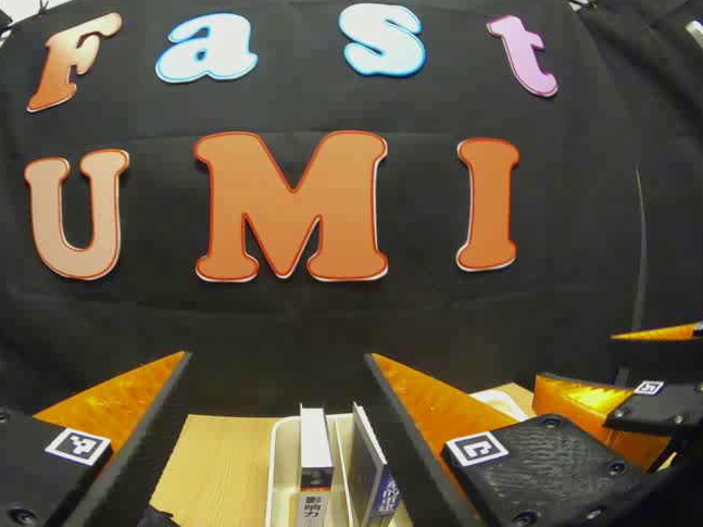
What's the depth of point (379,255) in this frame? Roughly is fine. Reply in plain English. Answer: The distance between the lens and point (379,255) is 533 millimeters.
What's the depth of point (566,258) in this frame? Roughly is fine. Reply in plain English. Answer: The distance between the lens and point (566,258) is 614 millimeters.
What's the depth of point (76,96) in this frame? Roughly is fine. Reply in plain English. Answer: The distance between the lens and point (76,96) is 410 millimeters.
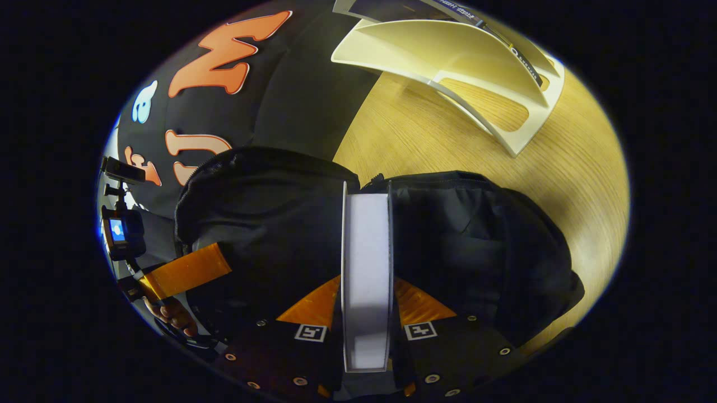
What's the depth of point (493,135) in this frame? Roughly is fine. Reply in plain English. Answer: The distance between the lens and point (493,135) is 142 millimeters.
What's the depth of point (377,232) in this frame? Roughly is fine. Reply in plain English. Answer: The distance between the lens and point (377,232) is 110 millimeters.
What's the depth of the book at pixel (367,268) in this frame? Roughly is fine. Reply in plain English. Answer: The distance between the lens and the book at pixel (367,268) is 101 millimeters.
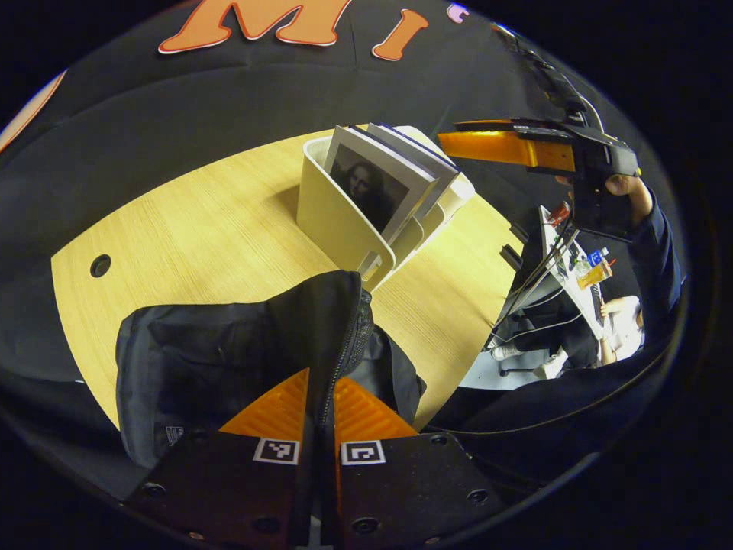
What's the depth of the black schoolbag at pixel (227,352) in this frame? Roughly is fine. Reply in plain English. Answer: The distance between the lens and the black schoolbag at pixel (227,352) is 264 millimeters.
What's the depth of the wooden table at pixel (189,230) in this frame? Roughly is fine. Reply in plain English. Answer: The distance between the lens and the wooden table at pixel (189,230) is 373 millimeters.
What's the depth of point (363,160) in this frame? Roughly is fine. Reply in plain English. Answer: The distance between the lens and point (363,160) is 296 millimeters.
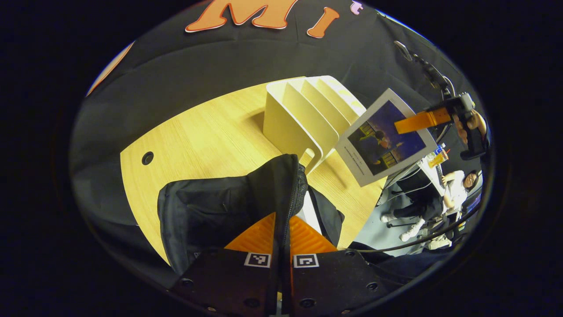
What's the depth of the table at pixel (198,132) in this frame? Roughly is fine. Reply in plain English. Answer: The distance between the lens and the table at pixel (198,132) is 420 millimeters.
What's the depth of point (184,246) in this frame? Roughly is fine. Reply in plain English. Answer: The distance between the lens and point (184,246) is 198 millimeters.
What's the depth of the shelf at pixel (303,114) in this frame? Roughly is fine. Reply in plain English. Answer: The distance between the lens and the shelf at pixel (303,114) is 376 millimeters.
